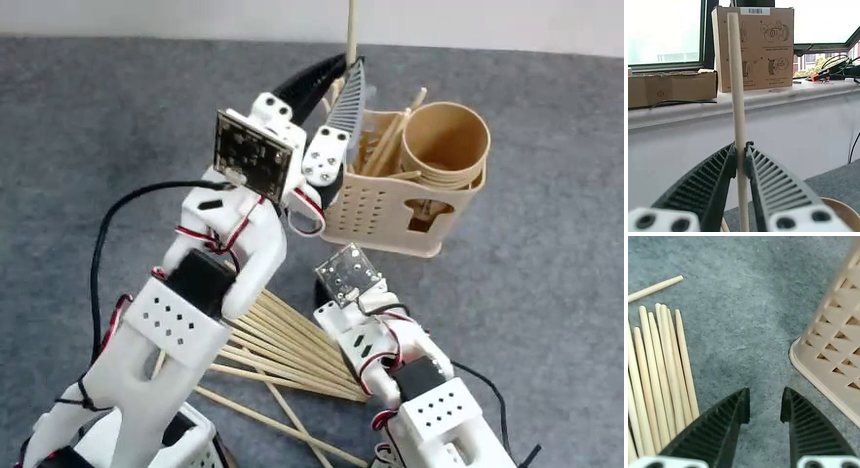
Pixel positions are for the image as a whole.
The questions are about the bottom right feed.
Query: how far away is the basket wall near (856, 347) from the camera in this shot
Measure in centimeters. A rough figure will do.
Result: 13 centimeters
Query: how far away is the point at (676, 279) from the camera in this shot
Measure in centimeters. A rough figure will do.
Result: 22 centimeters
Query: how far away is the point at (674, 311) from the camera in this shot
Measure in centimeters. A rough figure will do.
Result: 21 centimeters
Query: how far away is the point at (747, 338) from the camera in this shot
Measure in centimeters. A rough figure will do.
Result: 20 centimeters
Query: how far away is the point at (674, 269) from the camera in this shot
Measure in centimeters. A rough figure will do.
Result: 23 centimeters
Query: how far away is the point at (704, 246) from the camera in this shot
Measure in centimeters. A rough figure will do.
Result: 25 centimeters
